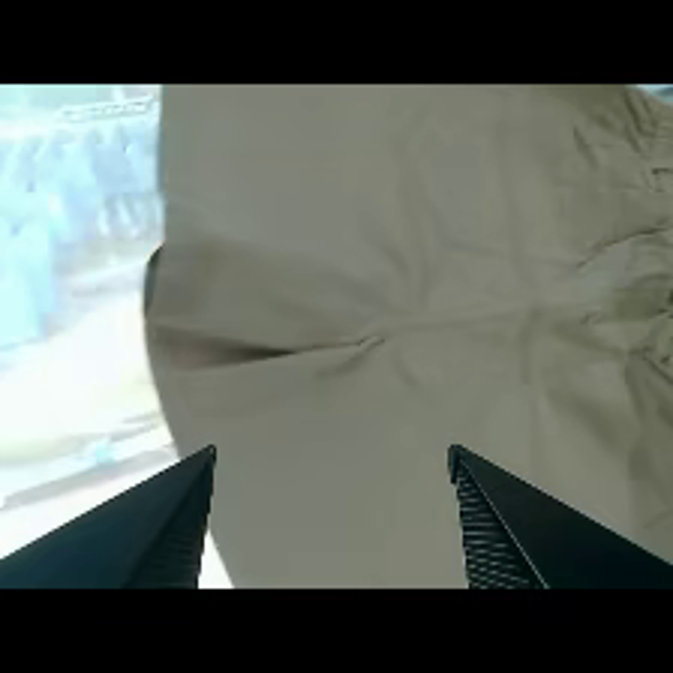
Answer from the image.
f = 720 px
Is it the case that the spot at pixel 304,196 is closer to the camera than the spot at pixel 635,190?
yes
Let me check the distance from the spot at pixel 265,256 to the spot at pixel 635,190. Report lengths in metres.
I'd say 0.255 metres.
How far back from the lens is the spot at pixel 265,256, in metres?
The spot at pixel 265,256 sits about 0.379 metres away.
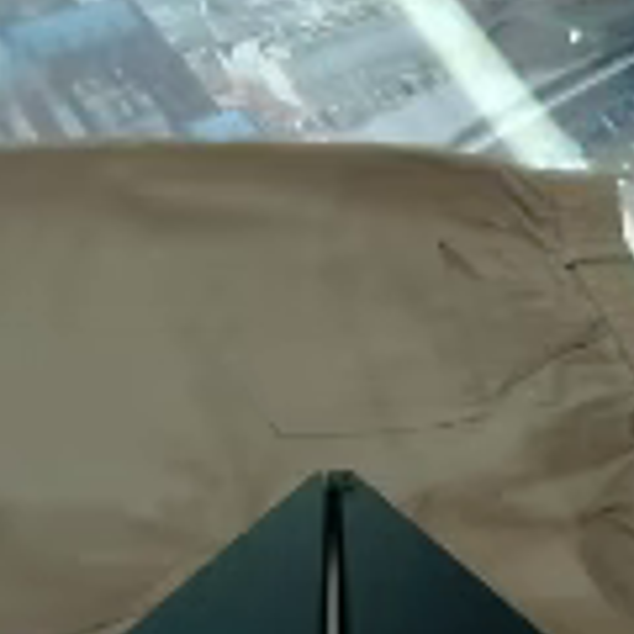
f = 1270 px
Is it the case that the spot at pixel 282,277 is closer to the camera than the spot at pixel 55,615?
no
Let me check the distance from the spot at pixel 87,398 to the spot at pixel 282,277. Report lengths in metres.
I'd say 0.107 metres.
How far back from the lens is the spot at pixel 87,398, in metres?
The spot at pixel 87,398 sits about 0.515 metres away.
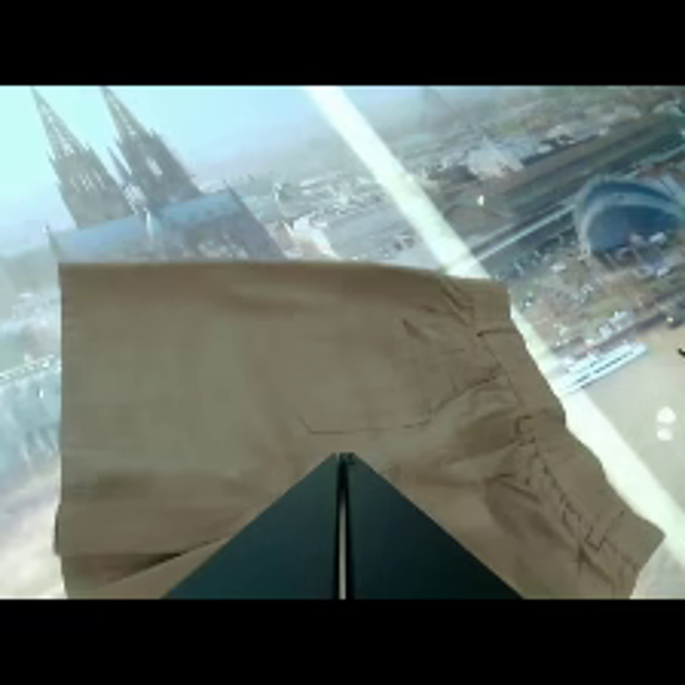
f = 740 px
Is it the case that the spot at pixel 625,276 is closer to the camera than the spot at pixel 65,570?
no
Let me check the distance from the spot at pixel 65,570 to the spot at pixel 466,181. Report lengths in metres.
I'd say 0.484 metres.
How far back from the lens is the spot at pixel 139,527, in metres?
The spot at pixel 139,527 sits about 0.462 metres away.
